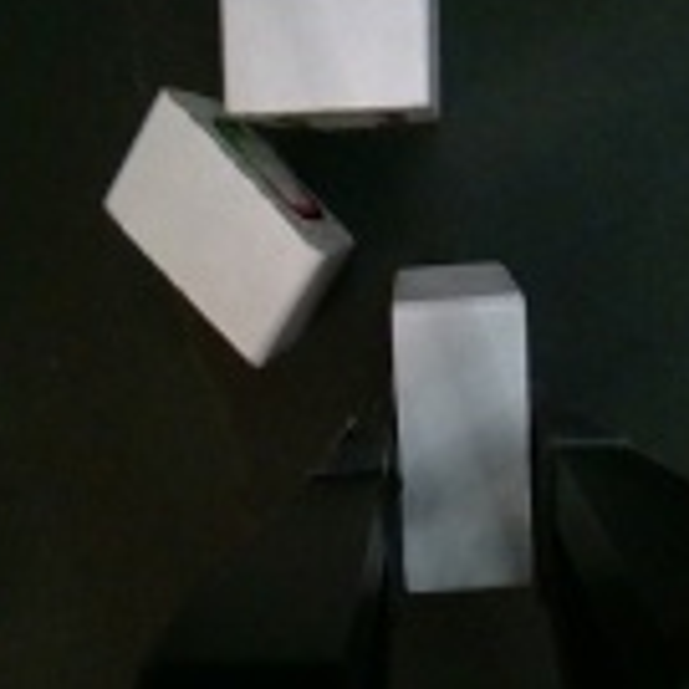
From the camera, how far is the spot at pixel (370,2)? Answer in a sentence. From the lens, the spot at pixel (370,2) is about 14.9 cm away.
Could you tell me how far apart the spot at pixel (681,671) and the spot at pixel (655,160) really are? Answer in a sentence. The vector from the spot at pixel (681,671) to the spot at pixel (655,160) has a length of 12.7 cm.
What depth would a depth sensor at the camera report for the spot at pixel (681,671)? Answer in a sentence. Measured from the camera, the spot at pixel (681,671) is 7.0 cm away.
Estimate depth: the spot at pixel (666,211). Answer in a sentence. The estimated depth of the spot at pixel (666,211) from the camera is 17.8 cm.
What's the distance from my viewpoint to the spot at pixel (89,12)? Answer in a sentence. The distance from the camera to the spot at pixel (89,12) is 19.8 cm.
